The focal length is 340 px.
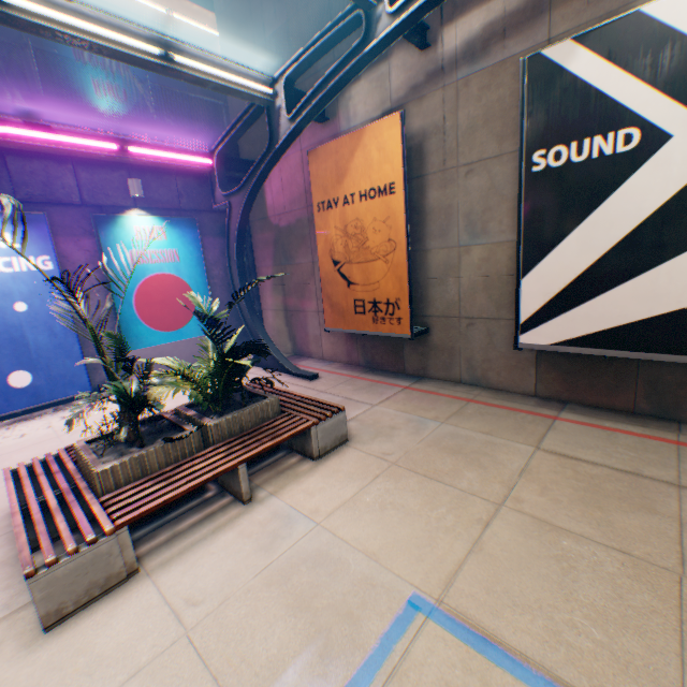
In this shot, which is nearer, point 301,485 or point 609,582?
point 609,582

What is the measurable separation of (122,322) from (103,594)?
753 centimetres

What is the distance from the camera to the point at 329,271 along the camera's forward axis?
859cm

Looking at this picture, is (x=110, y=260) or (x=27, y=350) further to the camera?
(x=110, y=260)

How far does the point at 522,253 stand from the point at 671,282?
188 cm

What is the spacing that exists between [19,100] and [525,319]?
37.3 ft

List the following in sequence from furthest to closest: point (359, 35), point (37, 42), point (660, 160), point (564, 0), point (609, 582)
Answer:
point (37, 42), point (359, 35), point (564, 0), point (660, 160), point (609, 582)

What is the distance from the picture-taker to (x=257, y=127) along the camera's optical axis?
34.4ft

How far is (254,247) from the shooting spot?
11.9 m

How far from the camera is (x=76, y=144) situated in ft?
24.6

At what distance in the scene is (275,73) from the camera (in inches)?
374

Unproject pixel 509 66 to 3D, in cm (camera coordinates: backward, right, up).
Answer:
(-585, 283, 473)

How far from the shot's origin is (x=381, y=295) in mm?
7672

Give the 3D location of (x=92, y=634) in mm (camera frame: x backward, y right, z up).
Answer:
(-2904, -2119, -2464)

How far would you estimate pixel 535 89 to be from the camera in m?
4.99

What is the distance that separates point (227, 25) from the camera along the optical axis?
10.4 m

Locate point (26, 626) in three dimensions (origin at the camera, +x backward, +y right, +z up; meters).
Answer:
(-3.03, -2.80, -2.50)

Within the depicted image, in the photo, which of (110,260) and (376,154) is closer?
(376,154)

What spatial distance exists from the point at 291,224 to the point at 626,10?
26.1 ft

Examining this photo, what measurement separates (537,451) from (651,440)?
1.65 meters

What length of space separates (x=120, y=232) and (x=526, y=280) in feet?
31.5

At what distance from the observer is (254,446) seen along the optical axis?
4.55m

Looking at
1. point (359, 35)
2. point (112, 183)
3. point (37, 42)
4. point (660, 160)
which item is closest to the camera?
point (660, 160)
